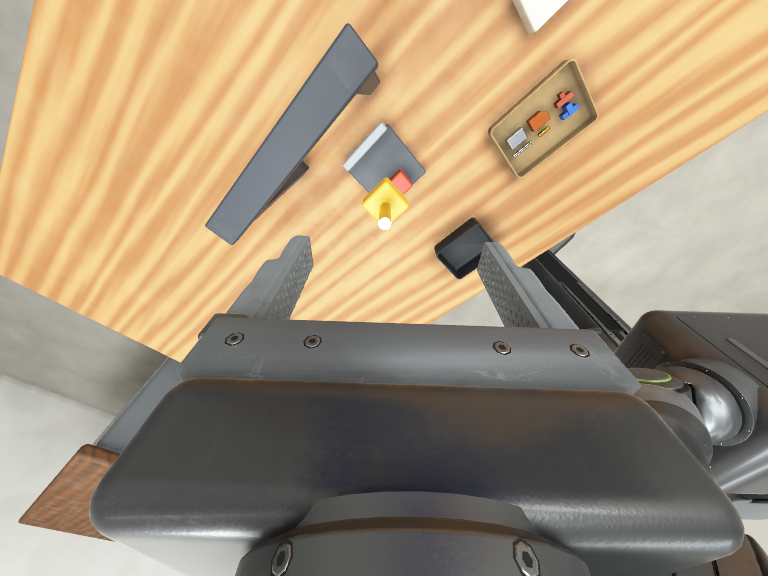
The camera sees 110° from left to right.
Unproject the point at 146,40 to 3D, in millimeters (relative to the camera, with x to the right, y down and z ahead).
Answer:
(-405, -422, 461)

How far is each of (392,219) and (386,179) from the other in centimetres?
5.5

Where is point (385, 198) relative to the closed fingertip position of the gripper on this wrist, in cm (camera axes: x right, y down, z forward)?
(-0.5, -10.4, 21.4)

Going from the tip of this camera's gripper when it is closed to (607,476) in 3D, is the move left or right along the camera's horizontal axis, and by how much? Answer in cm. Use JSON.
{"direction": "right", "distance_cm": 3.2}

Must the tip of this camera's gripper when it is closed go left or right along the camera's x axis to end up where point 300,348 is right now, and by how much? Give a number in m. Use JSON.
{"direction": "left", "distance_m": 0.029}

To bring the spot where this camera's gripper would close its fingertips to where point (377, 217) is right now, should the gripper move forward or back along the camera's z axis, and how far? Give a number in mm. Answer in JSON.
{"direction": "forward", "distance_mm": 230}

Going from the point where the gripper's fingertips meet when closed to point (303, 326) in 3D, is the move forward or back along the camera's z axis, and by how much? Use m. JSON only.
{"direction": "back", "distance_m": 0.086}

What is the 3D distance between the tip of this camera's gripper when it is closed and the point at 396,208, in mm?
241

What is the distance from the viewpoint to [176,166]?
0.577 meters

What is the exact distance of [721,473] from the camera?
0.417 meters

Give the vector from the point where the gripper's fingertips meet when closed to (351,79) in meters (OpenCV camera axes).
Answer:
(-0.035, -0.159, 0.071)

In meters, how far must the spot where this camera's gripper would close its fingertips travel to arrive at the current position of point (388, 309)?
0.641

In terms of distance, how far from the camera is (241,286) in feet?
2.483

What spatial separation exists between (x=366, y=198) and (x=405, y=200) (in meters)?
0.056

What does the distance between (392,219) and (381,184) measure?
2.01 inches

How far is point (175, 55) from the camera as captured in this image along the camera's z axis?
18.56 inches

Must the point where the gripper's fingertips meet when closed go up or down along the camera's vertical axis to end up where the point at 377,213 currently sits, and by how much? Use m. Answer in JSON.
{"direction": "up", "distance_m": 0.087}

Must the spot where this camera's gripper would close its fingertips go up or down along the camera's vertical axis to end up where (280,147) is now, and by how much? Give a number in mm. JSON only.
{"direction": "up", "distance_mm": 117}

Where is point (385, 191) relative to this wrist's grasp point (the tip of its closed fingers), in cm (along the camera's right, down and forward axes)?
(-0.5, -11.2, 20.9)

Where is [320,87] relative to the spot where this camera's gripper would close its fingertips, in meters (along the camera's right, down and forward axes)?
(-0.063, -0.155, 0.074)
